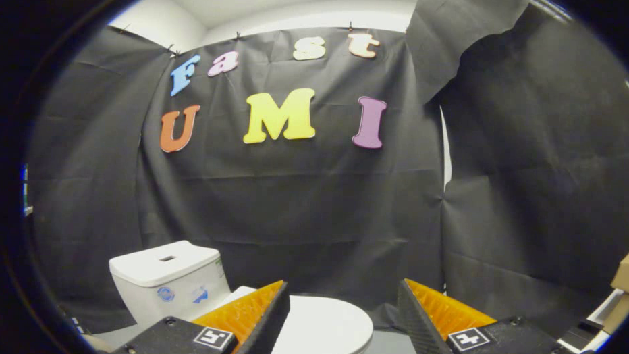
<question>Work out which of the spot at column 458, row 103 and the spot at column 215, row 332 is closer to the camera.</question>
<answer>the spot at column 215, row 332</answer>
<question>How far from the camera would you say the spot at column 334, row 140 is? In centimetres, please. Round it.</question>
<answer>approx. 105cm</answer>
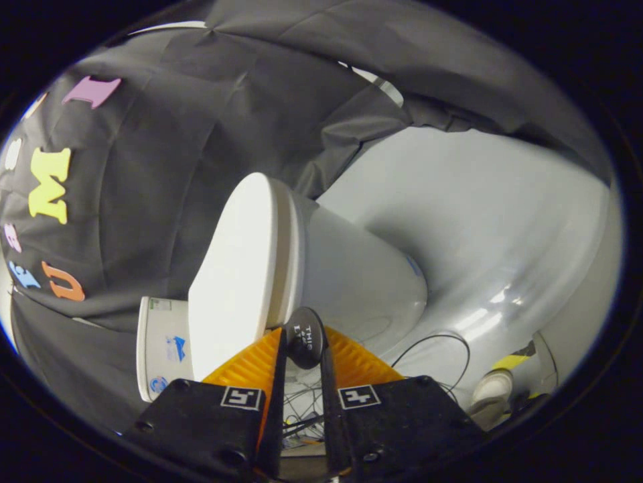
<question>Work out which of the seat at column 293, row 255 and the tank at column 163, row 349 is closer to the camera.</question>
<answer>the seat</answer>
<question>How far from the camera would you say the floor at column 473, row 221 is? In centimetres, please. Round it.</question>
<answer>approx. 38cm</answer>
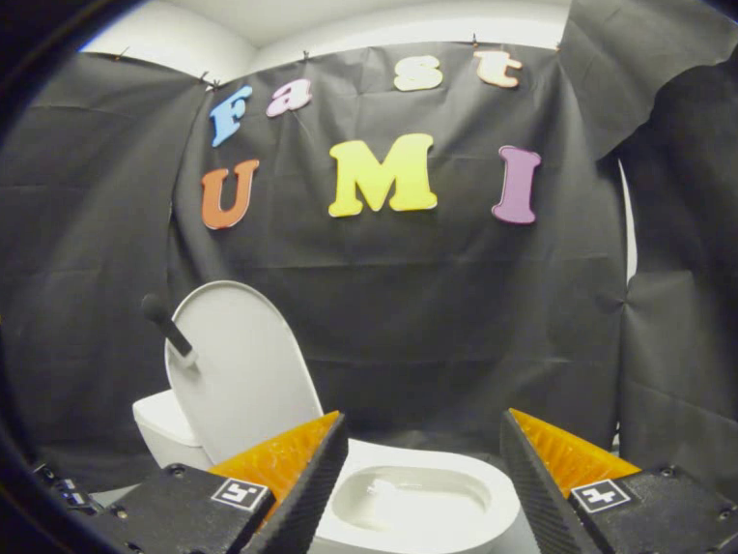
<question>Work out which of the small white ceramic toilet at column 403, row 513 and the spot at column 240, row 129 is closer to the camera.</question>
<answer>the small white ceramic toilet at column 403, row 513</answer>
<question>How far from the camera would you say the spot at column 401, row 334 is? In centimetres, please. Round it.</question>
<answer>approx. 101cm</answer>
